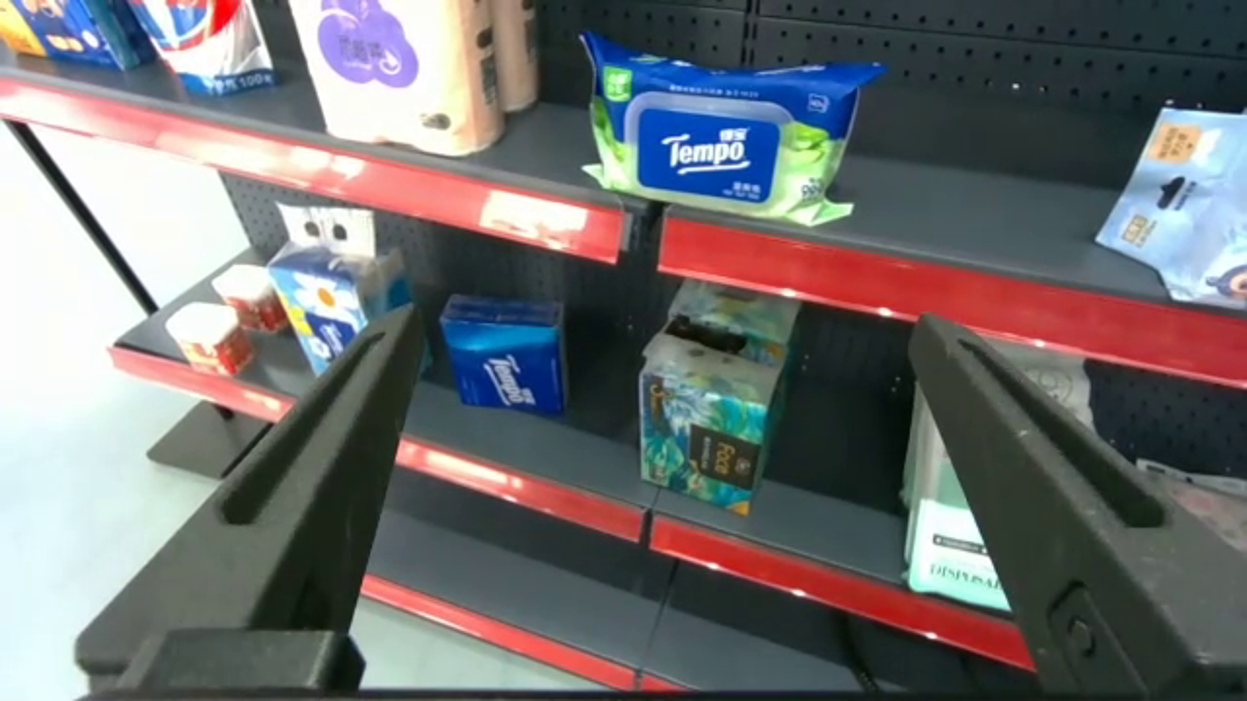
The span of the blue pack at (503, 333) from edge to edge is 144mm.
Width-wise, the teal box at (708, 390) comes in at 137mm.
Between the teal box at (708, 390) and the blue pack at (503, 333), the one closer to the camera is the teal box.
